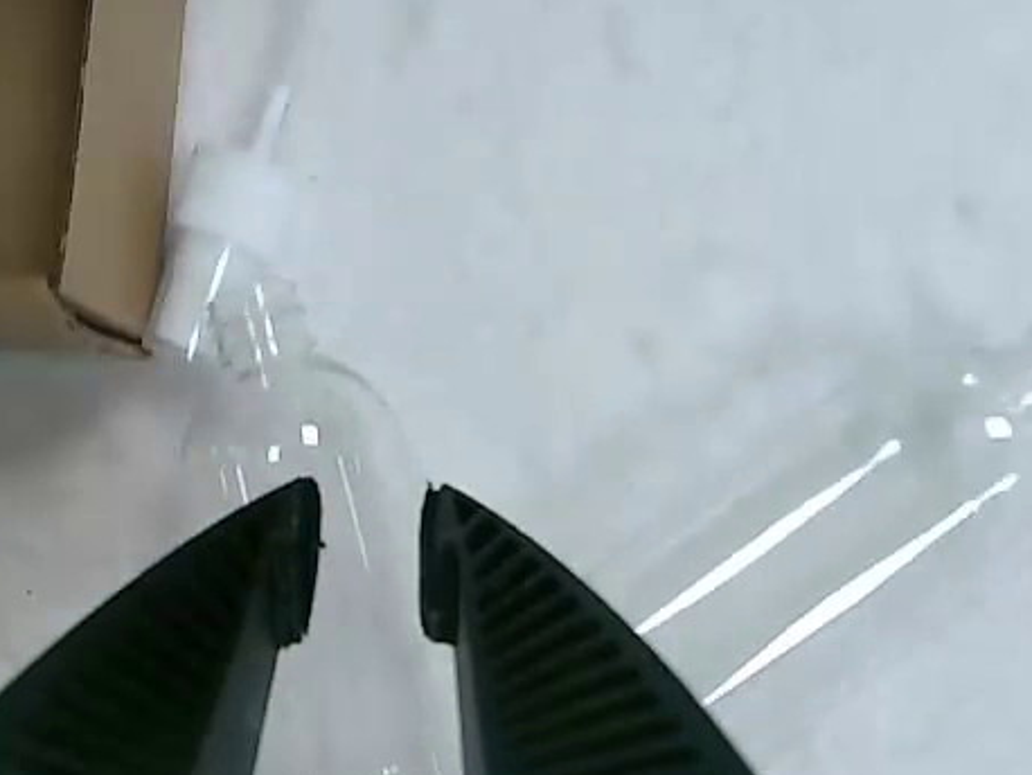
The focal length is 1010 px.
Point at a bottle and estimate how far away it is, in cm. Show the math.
Position in the image: (904, 483)
Opposite edges: (809, 403), (903, 608)
Size in pixels = √((903 − 809)² + (608 − 403)²) = 226 px
True size ≈ 4.5 cm
Depth = focal length × true size ÷ size in pixels = 1010 × 4.5 ÷ 226 = 20.1 cm
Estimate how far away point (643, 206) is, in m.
0.218
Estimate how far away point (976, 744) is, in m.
0.199
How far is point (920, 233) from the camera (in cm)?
21.4
